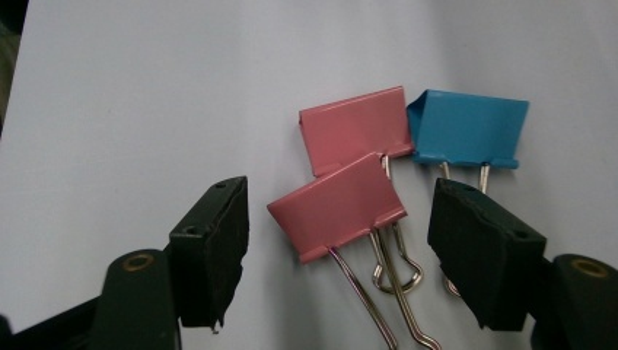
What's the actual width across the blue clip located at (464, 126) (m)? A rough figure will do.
roughly 0.03 m
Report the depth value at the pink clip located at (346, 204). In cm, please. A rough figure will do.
roughly 11 cm
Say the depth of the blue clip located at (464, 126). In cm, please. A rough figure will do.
roughly 12 cm
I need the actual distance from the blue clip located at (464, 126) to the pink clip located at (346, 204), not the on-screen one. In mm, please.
roughly 56 mm
